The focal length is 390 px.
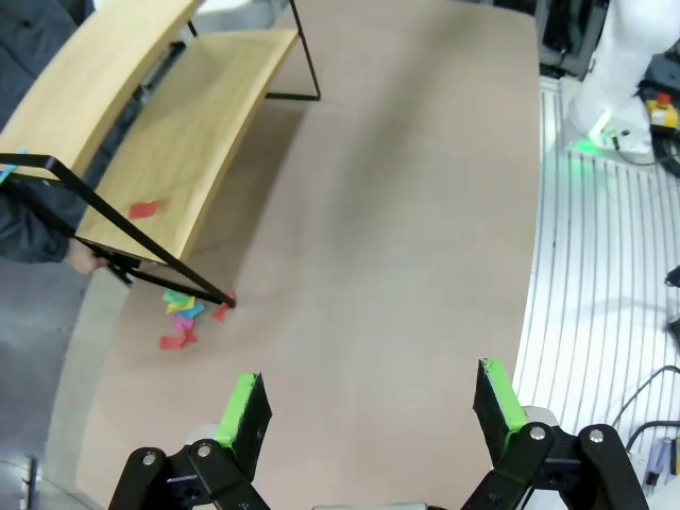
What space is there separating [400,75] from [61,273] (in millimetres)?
1886

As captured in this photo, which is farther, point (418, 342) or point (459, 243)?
point (459, 243)

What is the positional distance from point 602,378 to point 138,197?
77.5cm

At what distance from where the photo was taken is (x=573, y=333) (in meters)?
0.59

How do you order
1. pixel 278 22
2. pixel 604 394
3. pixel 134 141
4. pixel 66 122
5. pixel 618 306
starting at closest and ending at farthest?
pixel 66 122 → pixel 134 141 → pixel 604 394 → pixel 618 306 → pixel 278 22

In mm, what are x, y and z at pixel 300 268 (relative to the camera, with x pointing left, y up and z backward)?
(65, -10, -548)

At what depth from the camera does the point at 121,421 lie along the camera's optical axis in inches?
19.55

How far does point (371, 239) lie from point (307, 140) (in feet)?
0.72

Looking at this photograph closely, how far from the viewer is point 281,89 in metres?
0.70

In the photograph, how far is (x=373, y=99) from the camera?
25.67 inches

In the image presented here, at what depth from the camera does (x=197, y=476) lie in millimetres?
87

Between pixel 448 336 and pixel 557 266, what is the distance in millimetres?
313

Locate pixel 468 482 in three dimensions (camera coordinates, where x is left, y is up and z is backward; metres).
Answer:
(-0.152, -0.275, -0.409)

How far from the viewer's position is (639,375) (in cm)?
53.2

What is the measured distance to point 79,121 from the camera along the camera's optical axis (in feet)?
0.82

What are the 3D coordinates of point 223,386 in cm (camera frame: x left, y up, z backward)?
(16.9, -17.3, -49.9)

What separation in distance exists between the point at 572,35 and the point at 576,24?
143 millimetres

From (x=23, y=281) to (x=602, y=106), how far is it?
2616 millimetres

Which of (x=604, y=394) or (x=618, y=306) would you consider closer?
(x=604, y=394)

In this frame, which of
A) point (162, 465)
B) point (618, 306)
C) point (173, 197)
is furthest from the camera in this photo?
point (618, 306)

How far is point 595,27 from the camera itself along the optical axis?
4.513ft

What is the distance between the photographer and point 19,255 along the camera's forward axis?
0.57 meters

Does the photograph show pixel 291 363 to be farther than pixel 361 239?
No
